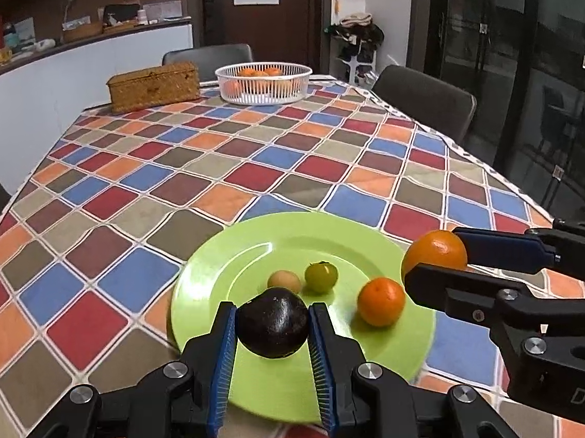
Sliding the orange at (434, 253) straight sideways in the image until it meets the dark avocado, which direction would it travel: right or left? -> left
Were the wrist camera rolled upside down about its lens axis, would the orange at (434, 253) show up to the left or right of the dark avocado? -> left
In a 1x2 grid whose cells are indexed by decreasing x, which cell contains the wicker box at (153, 86), column 0 or column 1? -> column 1
Stretching a string straight from the camera to each, which of the small green fruit at (321, 275) or the dark avocado needs more string? -> the small green fruit
A robot ignoring depth compares the image sizes of the dark avocado and the small green fruit at (321, 275). Would it underestimate or overestimate the true size of the small green fruit at (321, 275) relative to the dark avocado? -> underestimate
